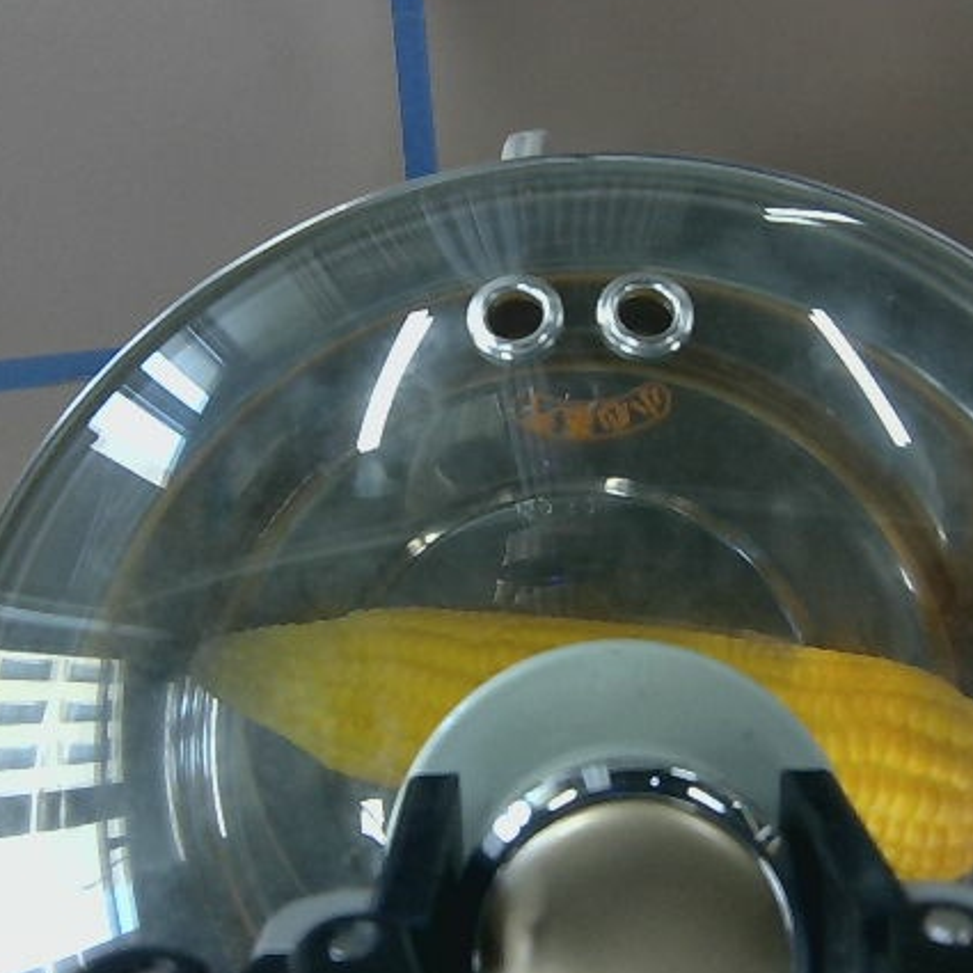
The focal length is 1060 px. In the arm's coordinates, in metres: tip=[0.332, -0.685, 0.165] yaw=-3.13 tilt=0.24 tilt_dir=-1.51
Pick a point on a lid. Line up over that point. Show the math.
Lid: at (662, 399)
Spot straight below the gripper: (618, 830)
Error right in the picture ≈ 0.016 m
Error up in the picture ≈ 0.079 m
Picture right, in the arm's axes = (cos(yaw), sin(yaw)) = (cos(-3.13), sin(-3.13)) = (-1.000, -0.012)
Picture up, in the arm's axes = (-sin(yaw), cos(yaw)) = (0.012, -1.000)
Move = error right × picture right + error up × picture up = 0.016 × (-1.000, -0.012) + 0.079 × (0.012, -1.000) = (-0.015, -0.079) m
New position = tip + move = (0.332, -0.685) + (-0.015, -0.079) = (0.317, -0.764) m
Distance to move = √((-0.015)² + (-0.079)²) = 0.080 m
Lined up before moving (within 0.02 m)? 0.080 ≥ 0.02, so no
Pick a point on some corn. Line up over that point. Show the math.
Corn: at (358, 690)
Spot straight below the gripper: (618, 830)
Error right in the picture ≈ -0.054 m
Error up in the picture ≈ 0.015 m
Picture right, in the arm's axes = (cos(yaw), sin(yaw)) = (cos(-3.13), sin(-3.13)) = (-1.000, -0.012)
Picture up, in the arm's axes = (-sin(yaw), cos(yaw)) = (0.012, -1.000)
Move = error right × picture right + error up × picture up = -0.054 × (-1.000, -0.012) + 0.015 × (0.012, -1.000) = (0.054, -0.014) m
New position = tip + move = (0.332, -0.685) + (0.054, -0.014) = (0.386, -0.699) m
Distance to move = √(0.054² + (-0.014)²) = 0.056 m
Lined up before moving (within 0.02 m)? 0.056 ≥ 0.02, so no
